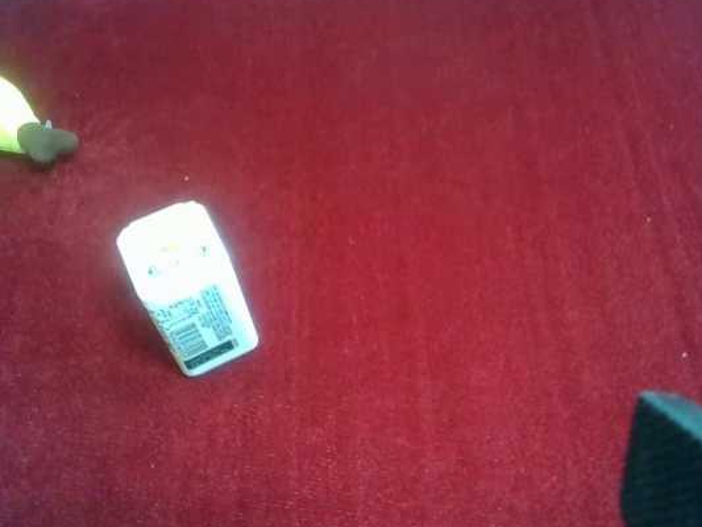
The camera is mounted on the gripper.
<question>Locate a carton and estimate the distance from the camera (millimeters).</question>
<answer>(189, 287), 342 mm</answer>
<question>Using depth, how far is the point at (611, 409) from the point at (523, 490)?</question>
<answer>About 60 mm</answer>
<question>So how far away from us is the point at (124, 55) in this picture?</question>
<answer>About 544 mm</answer>
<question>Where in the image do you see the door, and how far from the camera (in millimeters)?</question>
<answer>Not in the image</answer>
